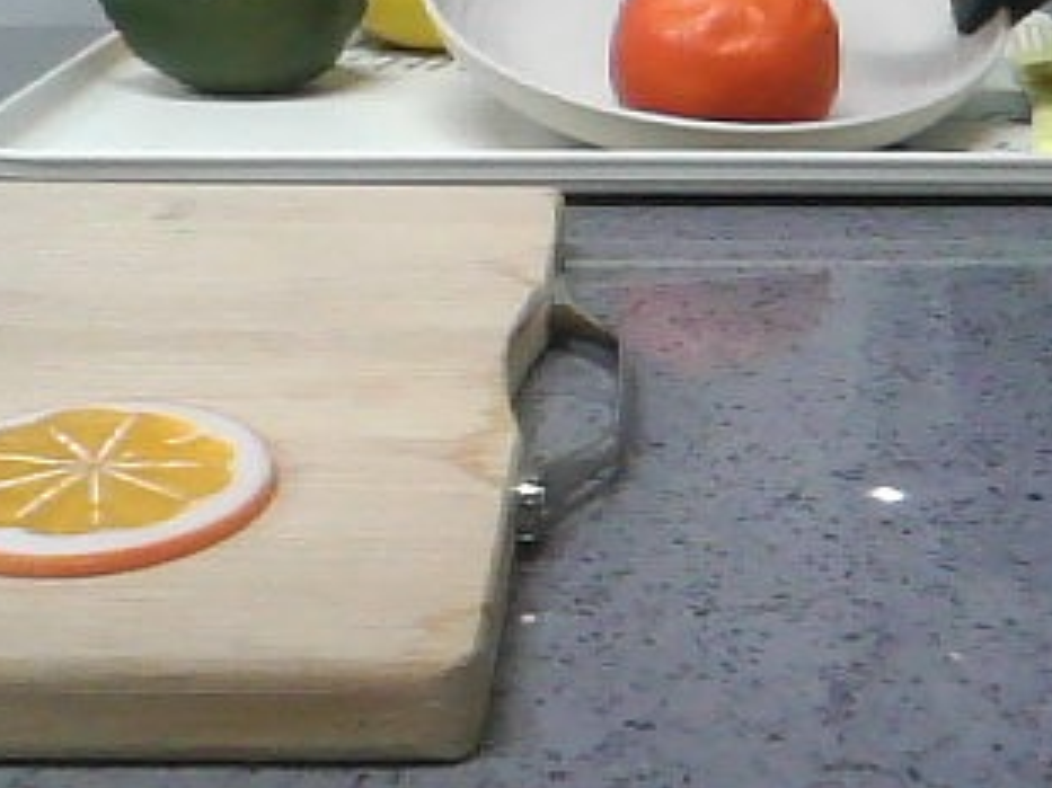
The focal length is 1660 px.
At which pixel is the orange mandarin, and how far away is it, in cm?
(698, 32), 47.8 cm
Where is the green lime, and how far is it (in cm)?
(201, 1), 57.3 cm
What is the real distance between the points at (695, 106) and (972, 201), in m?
0.085
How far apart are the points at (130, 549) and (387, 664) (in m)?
0.048
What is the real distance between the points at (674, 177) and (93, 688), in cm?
29.2
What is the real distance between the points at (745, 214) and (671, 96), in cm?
4.1
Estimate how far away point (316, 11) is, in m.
0.584
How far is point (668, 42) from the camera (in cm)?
48.2
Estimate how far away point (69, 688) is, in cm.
22.7
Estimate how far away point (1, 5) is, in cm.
75.0
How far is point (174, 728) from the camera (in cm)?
22.9
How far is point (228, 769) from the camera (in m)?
0.230
